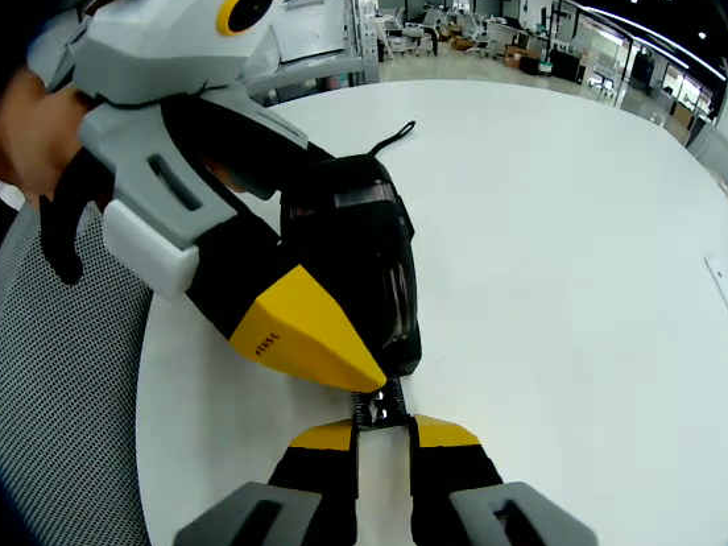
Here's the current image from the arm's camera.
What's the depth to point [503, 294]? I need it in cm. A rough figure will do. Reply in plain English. Along the camera's viewing axis, point [503, 294] is 15 cm out.
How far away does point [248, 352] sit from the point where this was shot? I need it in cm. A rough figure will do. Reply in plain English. Looking through the camera, point [248, 352] is about 8 cm away.
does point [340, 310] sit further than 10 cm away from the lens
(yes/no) no
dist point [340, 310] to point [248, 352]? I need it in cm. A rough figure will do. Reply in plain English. Measured point to point, point [340, 310] and point [248, 352] are 3 cm apart.
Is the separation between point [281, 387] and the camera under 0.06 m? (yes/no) no
